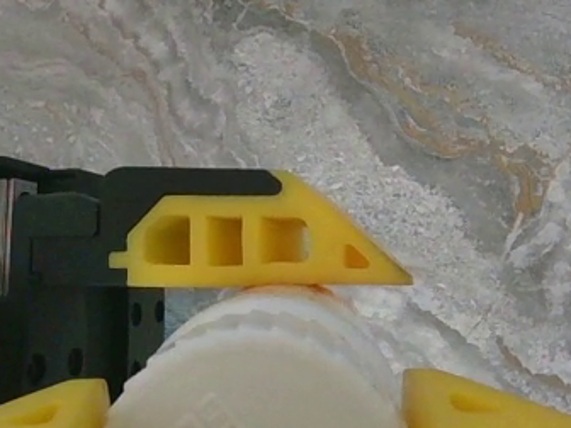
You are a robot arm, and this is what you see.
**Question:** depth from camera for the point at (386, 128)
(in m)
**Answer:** 0.320 metres

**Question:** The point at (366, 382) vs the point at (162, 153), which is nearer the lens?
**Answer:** the point at (366, 382)

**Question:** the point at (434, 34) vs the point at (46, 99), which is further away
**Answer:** the point at (46, 99)

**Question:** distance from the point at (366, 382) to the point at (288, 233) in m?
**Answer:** 0.070 metres

